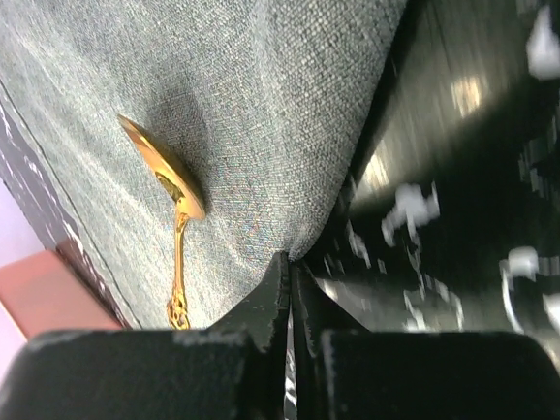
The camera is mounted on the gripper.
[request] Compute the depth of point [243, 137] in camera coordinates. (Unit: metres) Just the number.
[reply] 0.134
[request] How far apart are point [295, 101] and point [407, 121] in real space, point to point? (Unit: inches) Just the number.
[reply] 1.2
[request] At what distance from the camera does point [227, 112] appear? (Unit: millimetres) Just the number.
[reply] 135
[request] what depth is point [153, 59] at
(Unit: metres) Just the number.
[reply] 0.153
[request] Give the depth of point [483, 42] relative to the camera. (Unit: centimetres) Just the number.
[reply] 7.3
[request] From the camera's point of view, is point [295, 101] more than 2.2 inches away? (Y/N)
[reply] Y
